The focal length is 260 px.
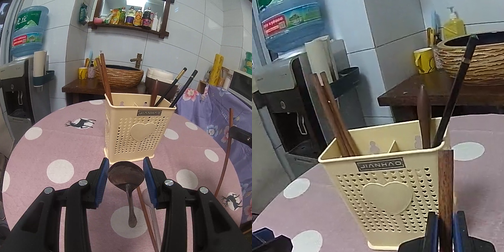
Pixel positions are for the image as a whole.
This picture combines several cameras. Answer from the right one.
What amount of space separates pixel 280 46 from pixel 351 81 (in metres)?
0.34

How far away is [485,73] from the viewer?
0.76 meters

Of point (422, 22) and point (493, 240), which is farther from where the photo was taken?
point (422, 22)

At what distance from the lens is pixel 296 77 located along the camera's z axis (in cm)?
92.6

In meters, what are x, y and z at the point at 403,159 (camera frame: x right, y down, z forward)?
(0.025, 0.032, 0.254)

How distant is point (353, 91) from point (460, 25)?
561mm

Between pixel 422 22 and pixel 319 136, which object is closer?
pixel 319 136

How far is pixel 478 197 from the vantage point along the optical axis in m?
0.37

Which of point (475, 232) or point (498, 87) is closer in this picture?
point (475, 232)

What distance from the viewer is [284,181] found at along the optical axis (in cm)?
125.2

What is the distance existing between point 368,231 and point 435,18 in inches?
44.58

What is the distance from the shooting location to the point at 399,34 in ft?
3.65

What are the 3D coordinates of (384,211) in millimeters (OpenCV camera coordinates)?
(5, 100, 301)

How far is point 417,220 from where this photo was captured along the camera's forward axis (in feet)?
0.97

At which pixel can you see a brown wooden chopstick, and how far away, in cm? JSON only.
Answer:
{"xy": [445, 198], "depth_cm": 11.3}

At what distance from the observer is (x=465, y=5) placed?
1.08 metres

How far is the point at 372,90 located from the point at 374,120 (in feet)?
0.49

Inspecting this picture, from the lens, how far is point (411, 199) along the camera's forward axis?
0.914 feet
